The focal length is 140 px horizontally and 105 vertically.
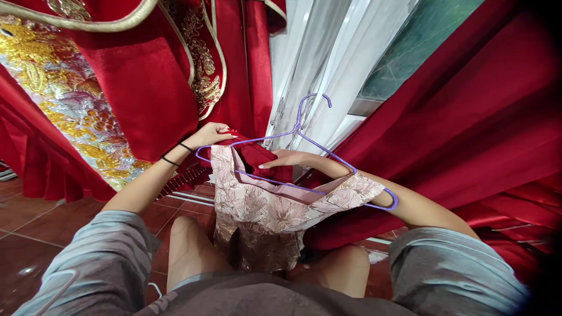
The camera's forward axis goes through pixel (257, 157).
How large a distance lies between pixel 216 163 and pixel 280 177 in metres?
0.160

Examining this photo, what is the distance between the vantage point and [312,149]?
0.625 metres

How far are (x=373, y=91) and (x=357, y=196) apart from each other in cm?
62.0

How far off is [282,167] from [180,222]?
20.09 inches

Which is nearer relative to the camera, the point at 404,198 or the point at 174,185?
the point at 404,198

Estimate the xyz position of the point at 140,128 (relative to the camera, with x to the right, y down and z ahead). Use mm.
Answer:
(-186, -62, 219)

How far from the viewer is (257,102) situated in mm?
460

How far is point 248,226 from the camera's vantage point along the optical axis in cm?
43.0

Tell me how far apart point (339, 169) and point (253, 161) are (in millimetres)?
176

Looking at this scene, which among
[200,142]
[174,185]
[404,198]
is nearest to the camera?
[404,198]

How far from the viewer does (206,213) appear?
104.5cm

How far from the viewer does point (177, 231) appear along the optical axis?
19.48 inches

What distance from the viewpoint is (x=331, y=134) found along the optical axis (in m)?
0.555

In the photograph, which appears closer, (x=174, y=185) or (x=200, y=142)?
(x=200, y=142)

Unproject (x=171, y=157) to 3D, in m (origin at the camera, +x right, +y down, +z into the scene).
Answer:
(-0.175, -0.002, 0.280)

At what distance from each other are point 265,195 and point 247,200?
0.048 m

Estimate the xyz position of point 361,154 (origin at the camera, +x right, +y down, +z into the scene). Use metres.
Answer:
(0.345, -0.017, 0.462)

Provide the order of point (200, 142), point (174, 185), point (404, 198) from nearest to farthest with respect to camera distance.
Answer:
point (404, 198) → point (200, 142) → point (174, 185)

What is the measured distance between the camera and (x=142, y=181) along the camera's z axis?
0.824 ft

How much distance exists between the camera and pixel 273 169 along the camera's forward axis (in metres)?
0.344

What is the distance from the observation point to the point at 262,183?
0.345 metres

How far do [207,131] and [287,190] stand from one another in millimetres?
273
